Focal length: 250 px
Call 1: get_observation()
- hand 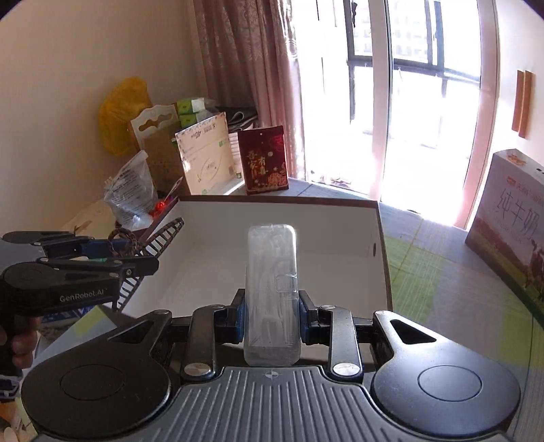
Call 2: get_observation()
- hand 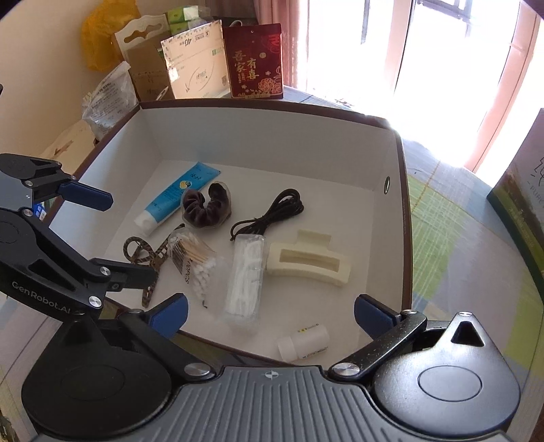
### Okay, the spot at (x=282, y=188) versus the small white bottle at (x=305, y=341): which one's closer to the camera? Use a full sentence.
Depth-wise, of the spot at (x=282, y=188) and the small white bottle at (x=305, y=341), the nearer is the small white bottle at (x=305, y=341).

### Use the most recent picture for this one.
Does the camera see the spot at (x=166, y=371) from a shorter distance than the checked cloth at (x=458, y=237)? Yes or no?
Yes

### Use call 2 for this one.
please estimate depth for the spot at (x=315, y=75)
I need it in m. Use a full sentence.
The distance between the lens and the spot at (x=315, y=75) is 1.41 meters.

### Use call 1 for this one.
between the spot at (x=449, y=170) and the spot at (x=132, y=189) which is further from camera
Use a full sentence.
Of the pair the spot at (x=449, y=170) and the spot at (x=132, y=189), the one farther out is the spot at (x=449, y=170).

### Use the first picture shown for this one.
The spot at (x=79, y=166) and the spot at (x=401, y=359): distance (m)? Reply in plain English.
Straight-line distance, the spot at (x=79, y=166) to the spot at (x=401, y=359): 1.77 meters.

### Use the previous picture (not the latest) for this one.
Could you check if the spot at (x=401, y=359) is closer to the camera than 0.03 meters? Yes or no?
No

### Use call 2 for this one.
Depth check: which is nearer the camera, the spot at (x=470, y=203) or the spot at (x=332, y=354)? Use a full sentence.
Between the spot at (x=470, y=203) and the spot at (x=332, y=354), the one closer to the camera is the spot at (x=332, y=354).

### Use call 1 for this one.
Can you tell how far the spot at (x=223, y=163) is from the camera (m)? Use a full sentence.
From the look of it, the spot at (x=223, y=163) is 1.39 meters from the camera.

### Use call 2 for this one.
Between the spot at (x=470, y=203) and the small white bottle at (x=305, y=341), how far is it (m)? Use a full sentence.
The vector from the small white bottle at (x=305, y=341) to the spot at (x=470, y=203) has a length of 0.35 meters.

